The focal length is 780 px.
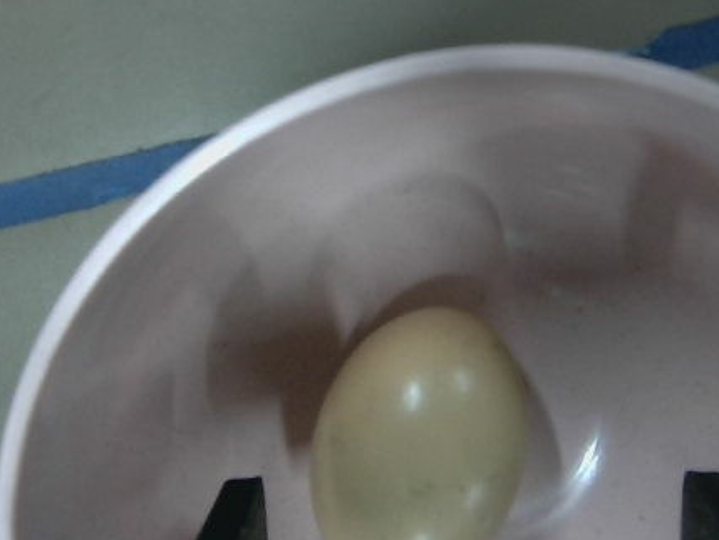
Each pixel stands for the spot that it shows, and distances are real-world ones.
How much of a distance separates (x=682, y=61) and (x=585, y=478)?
96 millimetres

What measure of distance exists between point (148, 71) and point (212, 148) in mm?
74

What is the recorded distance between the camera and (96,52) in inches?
6.78

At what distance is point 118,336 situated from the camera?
0.131 m

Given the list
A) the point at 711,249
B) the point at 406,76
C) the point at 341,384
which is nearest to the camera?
the point at 406,76

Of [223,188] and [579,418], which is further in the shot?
[579,418]

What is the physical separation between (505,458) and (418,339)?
29 millimetres

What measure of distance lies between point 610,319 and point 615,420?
23 mm

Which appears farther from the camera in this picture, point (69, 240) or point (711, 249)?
point (69, 240)

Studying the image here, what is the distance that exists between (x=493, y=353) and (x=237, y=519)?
57 mm

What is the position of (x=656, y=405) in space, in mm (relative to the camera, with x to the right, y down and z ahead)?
(65, 29, 167)

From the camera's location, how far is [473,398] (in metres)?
0.150

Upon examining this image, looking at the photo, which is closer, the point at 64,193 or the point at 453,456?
the point at 453,456

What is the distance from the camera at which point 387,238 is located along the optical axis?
167mm

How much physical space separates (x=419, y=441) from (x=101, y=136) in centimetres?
9.7

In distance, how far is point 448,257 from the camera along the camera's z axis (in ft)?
0.556

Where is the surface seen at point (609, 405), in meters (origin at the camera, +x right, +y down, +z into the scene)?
(0.056, 0.030, 0.172)

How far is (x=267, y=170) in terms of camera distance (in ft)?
0.408

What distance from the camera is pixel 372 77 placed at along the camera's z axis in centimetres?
10.5

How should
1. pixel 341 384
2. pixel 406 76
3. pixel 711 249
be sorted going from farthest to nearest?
1. pixel 341 384
2. pixel 711 249
3. pixel 406 76

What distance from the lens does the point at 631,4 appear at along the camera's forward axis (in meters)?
0.162

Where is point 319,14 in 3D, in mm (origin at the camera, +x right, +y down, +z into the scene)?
(-9, -56, 167)

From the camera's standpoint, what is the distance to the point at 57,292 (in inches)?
7.26
